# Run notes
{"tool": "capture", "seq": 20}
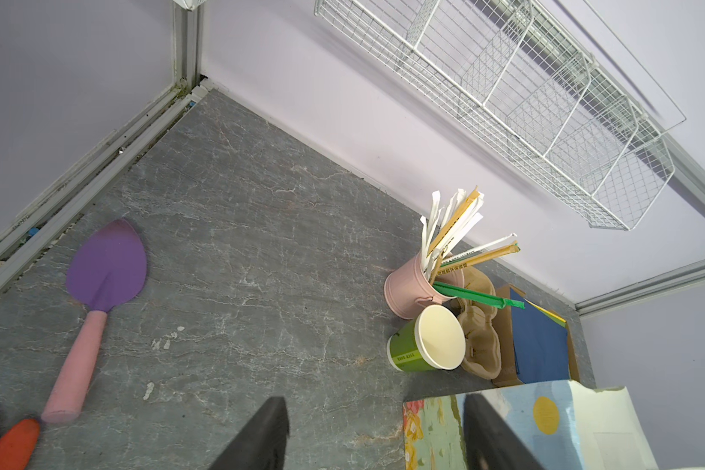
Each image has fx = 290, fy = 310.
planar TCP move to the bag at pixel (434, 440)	Right: 9.1cm; down: 30.5cm
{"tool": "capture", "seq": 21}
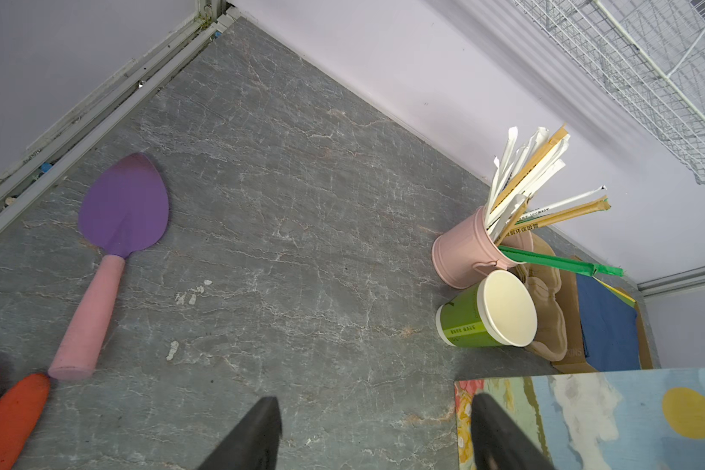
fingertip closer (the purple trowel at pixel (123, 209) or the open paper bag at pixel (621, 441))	The open paper bag
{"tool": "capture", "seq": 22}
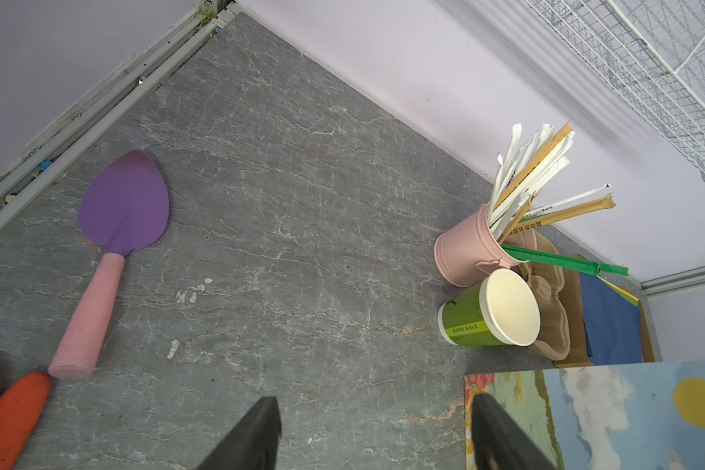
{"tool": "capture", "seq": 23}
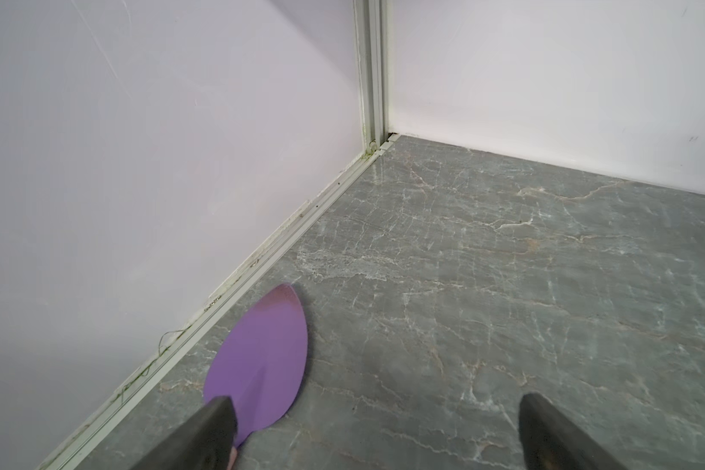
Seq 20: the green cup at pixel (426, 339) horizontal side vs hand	Right
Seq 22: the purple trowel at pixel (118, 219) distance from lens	29.2cm
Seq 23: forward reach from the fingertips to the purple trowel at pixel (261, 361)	9.8cm
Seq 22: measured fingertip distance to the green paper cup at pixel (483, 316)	28.2cm
